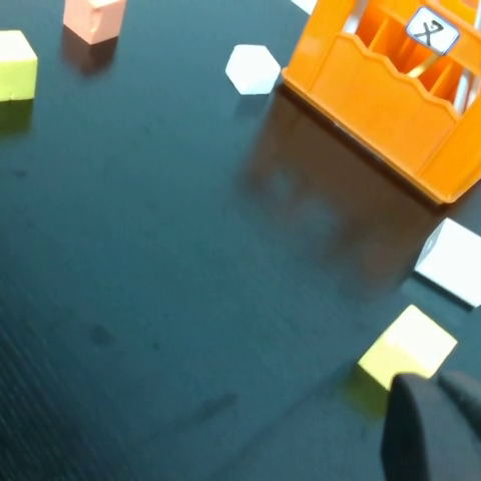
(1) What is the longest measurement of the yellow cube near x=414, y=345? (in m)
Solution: About 0.049 m
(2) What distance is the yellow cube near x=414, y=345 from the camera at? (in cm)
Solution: About 35.5 cm
